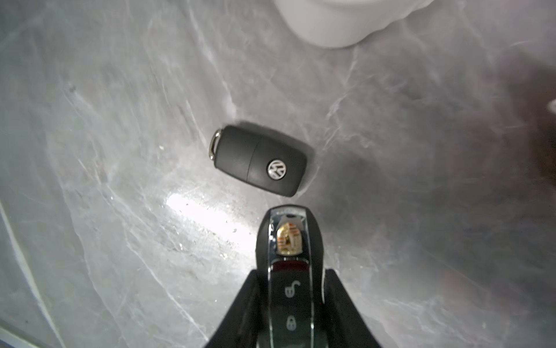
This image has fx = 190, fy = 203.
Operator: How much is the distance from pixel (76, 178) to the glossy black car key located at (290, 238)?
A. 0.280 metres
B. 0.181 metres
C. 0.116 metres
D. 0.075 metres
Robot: B.
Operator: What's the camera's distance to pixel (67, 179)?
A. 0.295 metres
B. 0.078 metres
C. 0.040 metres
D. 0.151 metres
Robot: D.
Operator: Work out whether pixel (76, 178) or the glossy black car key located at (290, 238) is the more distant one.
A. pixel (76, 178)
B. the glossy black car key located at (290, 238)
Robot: A.
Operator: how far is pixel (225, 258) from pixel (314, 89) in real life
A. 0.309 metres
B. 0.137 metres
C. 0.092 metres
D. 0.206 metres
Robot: B.
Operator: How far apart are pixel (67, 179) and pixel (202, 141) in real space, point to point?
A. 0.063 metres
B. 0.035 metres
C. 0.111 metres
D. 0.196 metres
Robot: C.
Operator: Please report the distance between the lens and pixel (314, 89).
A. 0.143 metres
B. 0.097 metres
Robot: A.
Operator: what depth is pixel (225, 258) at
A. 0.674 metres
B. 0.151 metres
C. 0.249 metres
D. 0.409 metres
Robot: B.
